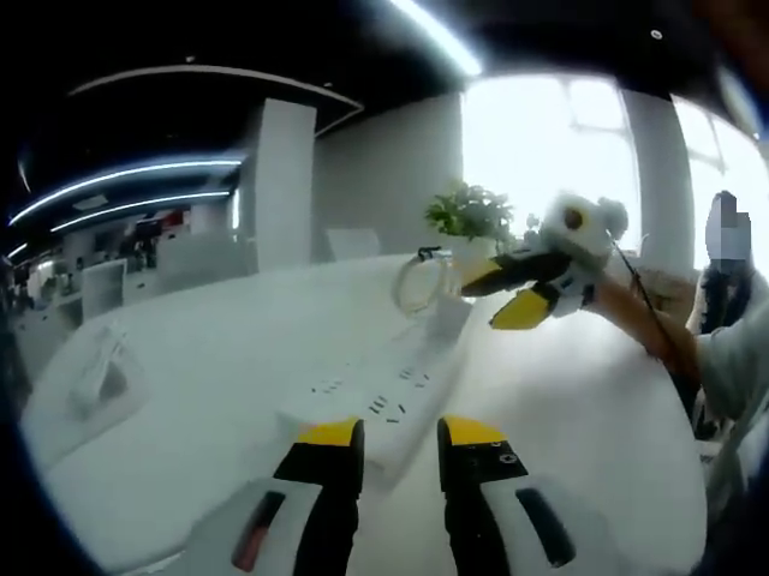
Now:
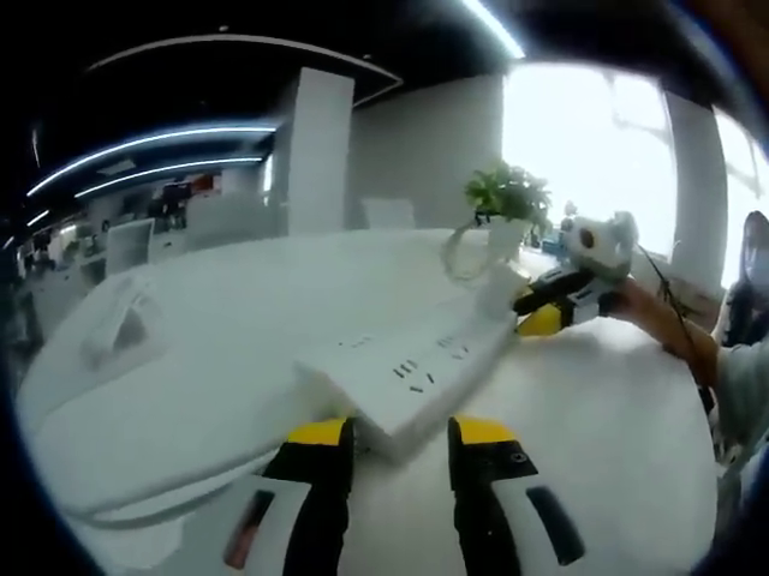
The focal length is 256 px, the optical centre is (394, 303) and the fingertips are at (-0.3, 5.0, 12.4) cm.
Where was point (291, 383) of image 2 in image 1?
[271, 429]
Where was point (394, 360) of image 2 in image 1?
[368, 398]
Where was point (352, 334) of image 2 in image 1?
[324, 377]
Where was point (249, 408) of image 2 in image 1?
[233, 455]
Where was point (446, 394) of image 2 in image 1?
[418, 422]
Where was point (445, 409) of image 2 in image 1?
[419, 437]
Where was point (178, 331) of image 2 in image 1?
[158, 379]
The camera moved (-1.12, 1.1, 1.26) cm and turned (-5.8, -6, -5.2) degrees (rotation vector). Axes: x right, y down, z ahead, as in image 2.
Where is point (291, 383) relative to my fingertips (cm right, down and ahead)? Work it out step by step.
In image 1: (271, 429)
Lens distortion: too large to triangulate
Depth by eye ≈ 16.7 cm
Right of the camera ≈ -7.4 cm
Down from the camera ≈ 5.8 cm
Offset = (right, down, depth) − fingertips = (-7.4, 5.8, 16.7) − (-0.3, 5.0, 12.4) = (-7.1, 0.8, 4.3) cm
Is that point where the fingertips would close? no
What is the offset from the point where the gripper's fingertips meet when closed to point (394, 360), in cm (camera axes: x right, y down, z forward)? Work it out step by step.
In image 1: (368, 398)
Lens distortion: too large to triangulate
Depth by eye ≈ 15.4 cm
Right of the camera = (x − centre x) × depth ÷ focal length = (394 − 394) × 15.4 ÷ 256 = 0.0 cm
Down from the camera = (y − centre y) × depth ÷ focal length = (360 − 303) × 15.4 ÷ 256 = 3.4 cm
Offset = (right, down, depth) − fingertips = (0.0, 3.4, 15.4) − (-0.3, 5.0, 12.4) = (0.3, -1.6, 3.0) cm
Is that point where the fingertips would close? no
